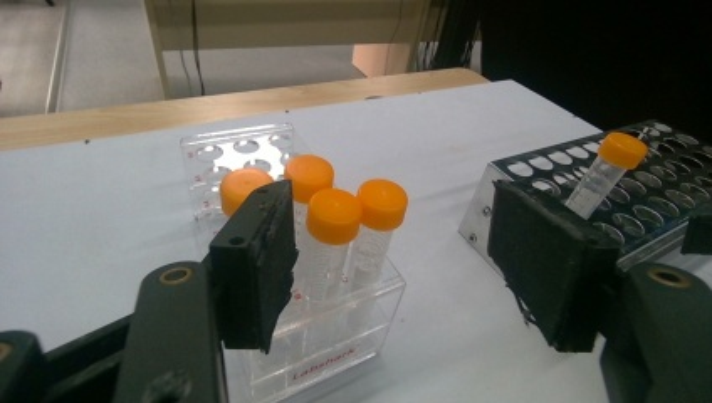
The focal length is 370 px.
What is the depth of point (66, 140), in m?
0.365
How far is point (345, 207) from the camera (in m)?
0.136
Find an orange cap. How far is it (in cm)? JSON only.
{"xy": [335, 205], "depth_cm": 13.6}
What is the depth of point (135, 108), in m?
0.427
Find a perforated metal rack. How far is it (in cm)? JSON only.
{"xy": [642, 214], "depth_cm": 24.0}
